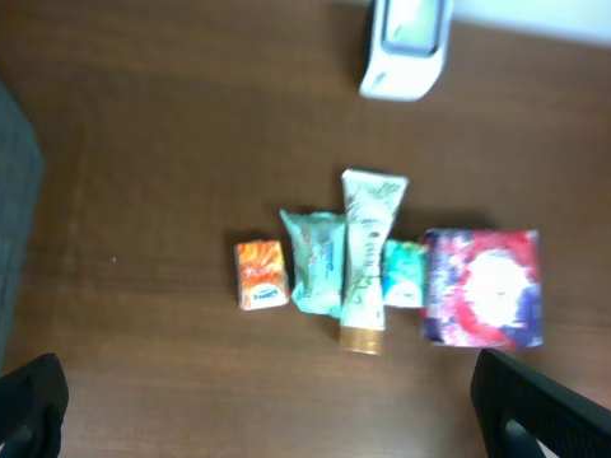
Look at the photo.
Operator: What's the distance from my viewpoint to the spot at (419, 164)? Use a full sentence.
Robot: Along the camera's viewing axis, the spot at (419, 164) is 55.7 cm out.
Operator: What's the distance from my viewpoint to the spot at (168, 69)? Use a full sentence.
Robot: Along the camera's viewing axis, the spot at (168, 69) is 51.5 cm out.
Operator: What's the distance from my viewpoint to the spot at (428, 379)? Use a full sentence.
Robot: Along the camera's viewing axis, the spot at (428, 379) is 51.0 cm out.
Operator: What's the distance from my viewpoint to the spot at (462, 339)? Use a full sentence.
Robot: Along the camera's viewing axis, the spot at (462, 339) is 46.7 cm out.
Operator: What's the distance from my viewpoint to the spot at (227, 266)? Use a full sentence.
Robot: Along the camera's viewing axis, the spot at (227, 266) is 48.6 cm out.
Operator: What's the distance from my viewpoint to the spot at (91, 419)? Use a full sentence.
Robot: Along the camera's viewing axis, the spot at (91, 419) is 43.0 cm out.
